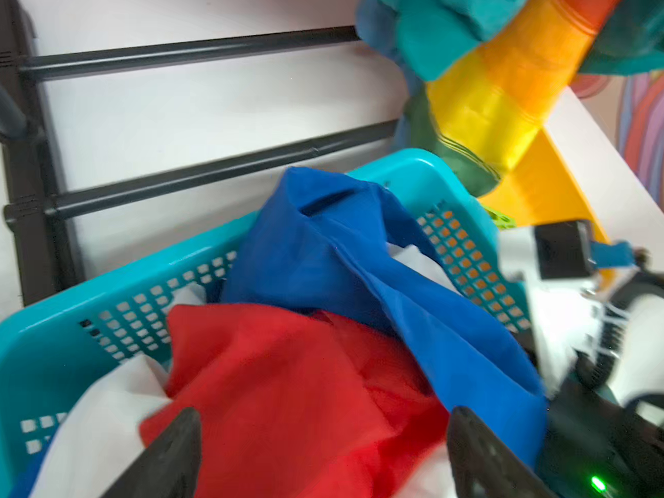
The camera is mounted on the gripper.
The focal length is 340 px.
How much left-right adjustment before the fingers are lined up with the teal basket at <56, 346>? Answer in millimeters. About 161mm left.
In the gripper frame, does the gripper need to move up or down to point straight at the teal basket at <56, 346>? It's down in the gripper's frame.
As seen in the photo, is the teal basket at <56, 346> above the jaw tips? Yes.
